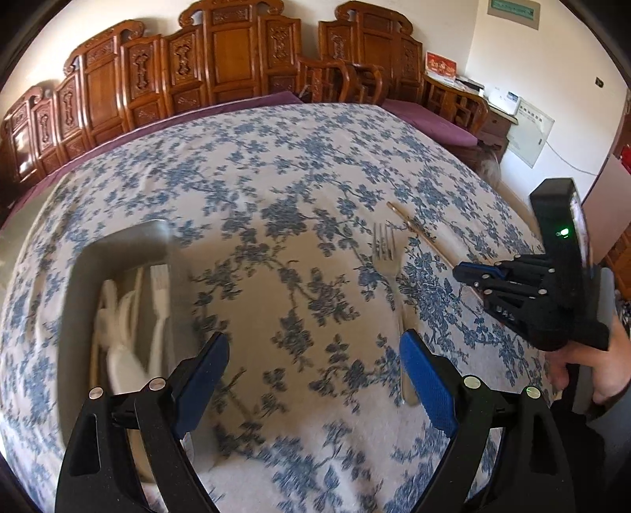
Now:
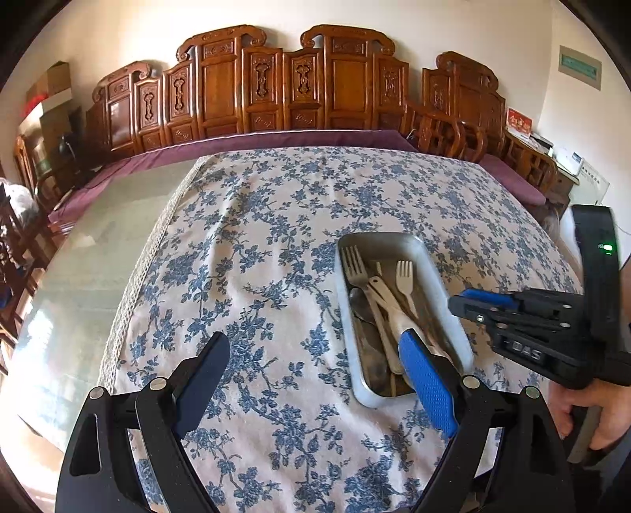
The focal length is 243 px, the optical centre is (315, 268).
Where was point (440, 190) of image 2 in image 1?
[295, 138]
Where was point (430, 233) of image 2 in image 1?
[245, 201]
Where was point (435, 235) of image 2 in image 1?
[252, 202]
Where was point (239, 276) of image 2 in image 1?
[42, 311]
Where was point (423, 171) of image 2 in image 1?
[282, 123]
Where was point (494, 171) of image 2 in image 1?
[407, 115]
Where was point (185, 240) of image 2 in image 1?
[24, 279]
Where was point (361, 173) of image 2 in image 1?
[192, 146]
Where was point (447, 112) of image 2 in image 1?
[350, 63]
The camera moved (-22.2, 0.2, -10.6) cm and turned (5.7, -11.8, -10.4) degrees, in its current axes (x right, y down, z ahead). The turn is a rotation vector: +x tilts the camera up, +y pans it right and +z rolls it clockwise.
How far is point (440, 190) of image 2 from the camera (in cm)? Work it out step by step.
Same point in image 1: (295, 138)
Lens distortion: too large to triangulate
Estimated depth: about 52.8 cm
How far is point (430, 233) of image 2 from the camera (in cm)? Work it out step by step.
Same point in image 1: (245, 201)
Lens distortion: too large to triangulate
Estimated depth: about 40.5 cm
